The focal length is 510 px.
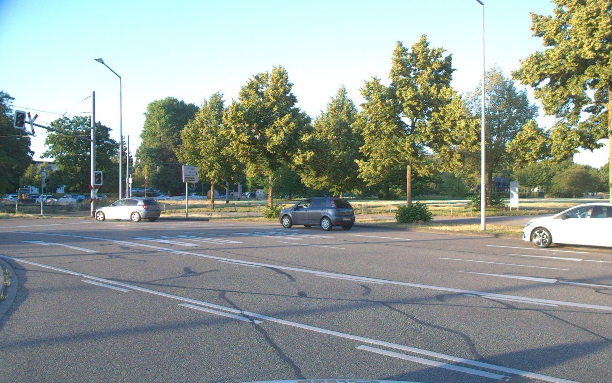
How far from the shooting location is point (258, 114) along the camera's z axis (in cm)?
3208

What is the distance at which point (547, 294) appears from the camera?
828 centimetres

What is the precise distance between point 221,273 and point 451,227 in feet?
51.4

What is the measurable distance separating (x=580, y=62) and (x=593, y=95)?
8.49 feet

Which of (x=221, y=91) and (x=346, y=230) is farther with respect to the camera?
(x=221, y=91)

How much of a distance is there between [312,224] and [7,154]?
44650 mm

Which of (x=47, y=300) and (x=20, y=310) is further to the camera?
(x=47, y=300)

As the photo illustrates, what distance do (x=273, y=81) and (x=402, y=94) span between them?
10.4 m

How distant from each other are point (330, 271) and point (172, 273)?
3.09 meters

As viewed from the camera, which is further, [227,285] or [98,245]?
[98,245]

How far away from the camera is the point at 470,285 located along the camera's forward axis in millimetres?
9026

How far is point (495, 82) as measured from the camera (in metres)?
32.4

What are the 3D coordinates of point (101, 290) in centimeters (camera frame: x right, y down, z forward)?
(-331, 153, 814)

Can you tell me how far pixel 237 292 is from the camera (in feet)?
26.3

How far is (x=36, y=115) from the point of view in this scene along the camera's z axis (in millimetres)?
31661

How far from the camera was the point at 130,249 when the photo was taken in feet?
46.5

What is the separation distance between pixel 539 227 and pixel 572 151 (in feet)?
17.7

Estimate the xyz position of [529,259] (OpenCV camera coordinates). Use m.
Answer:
(5.50, 1.71, 12.97)

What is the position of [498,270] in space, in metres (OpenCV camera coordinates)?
(3.98, 1.66, 10.93)

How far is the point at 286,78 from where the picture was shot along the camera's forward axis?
33269mm

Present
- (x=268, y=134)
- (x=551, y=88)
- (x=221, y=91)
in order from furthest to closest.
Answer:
(x=221, y=91), (x=268, y=134), (x=551, y=88)

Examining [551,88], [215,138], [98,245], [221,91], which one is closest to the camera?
[98,245]

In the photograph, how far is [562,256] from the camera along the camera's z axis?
1383cm
